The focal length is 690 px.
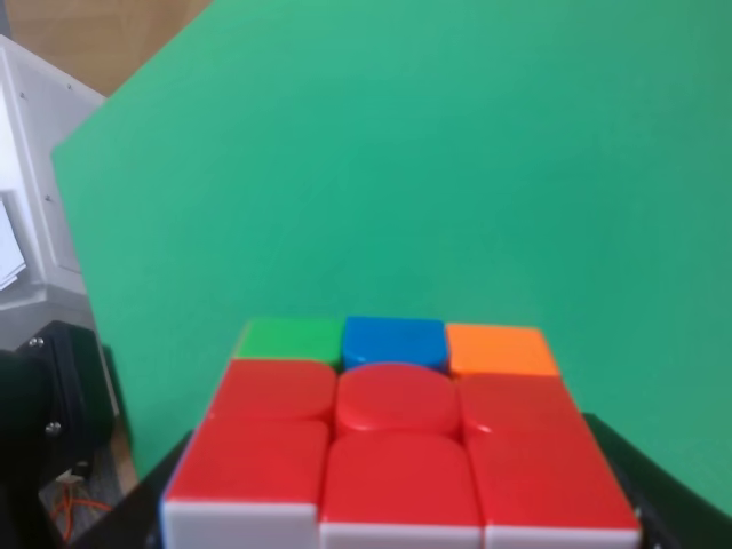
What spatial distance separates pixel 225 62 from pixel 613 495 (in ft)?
1.756

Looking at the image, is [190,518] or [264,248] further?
[264,248]

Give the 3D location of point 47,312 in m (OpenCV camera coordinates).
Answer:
(-0.308, 0.036, 0.674)

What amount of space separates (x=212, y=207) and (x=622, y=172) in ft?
0.959

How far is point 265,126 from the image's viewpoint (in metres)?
0.519

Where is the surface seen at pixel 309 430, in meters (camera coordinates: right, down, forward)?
(-0.008, 0.020, 0.089)

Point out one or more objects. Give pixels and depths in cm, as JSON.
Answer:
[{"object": "cube", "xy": [395, 439], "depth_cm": 8.8}]

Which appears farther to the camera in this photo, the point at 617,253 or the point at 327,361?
the point at 617,253

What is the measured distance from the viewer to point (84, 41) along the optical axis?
1.504 meters

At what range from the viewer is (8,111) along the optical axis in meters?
0.737

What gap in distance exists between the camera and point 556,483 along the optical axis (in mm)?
81

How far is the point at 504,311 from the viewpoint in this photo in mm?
394

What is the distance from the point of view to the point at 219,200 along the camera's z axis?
1.712 ft

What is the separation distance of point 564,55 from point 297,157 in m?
0.190

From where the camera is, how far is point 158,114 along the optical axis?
579mm

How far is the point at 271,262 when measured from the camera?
0.483 meters

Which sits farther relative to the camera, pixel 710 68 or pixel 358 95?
pixel 358 95

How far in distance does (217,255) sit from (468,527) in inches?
17.78
